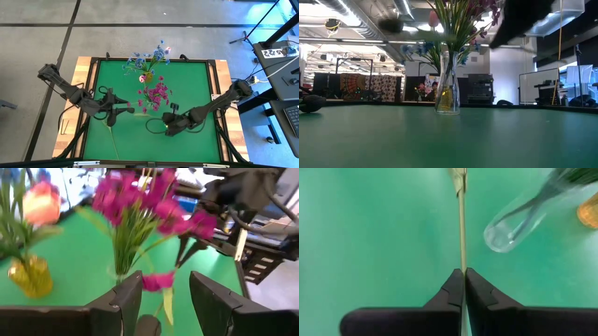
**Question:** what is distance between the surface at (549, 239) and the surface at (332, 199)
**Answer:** 0.380 m

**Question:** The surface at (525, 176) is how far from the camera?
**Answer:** 0.311 m

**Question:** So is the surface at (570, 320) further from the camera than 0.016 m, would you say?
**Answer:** Yes

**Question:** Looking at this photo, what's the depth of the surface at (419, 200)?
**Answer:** 0.266 m

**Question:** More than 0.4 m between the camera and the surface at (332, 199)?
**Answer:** No

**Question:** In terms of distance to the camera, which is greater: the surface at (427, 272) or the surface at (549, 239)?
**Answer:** The surface at (549, 239)

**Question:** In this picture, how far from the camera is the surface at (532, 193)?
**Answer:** 0.300 m

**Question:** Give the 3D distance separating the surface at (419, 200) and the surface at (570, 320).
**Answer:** 0.266 m

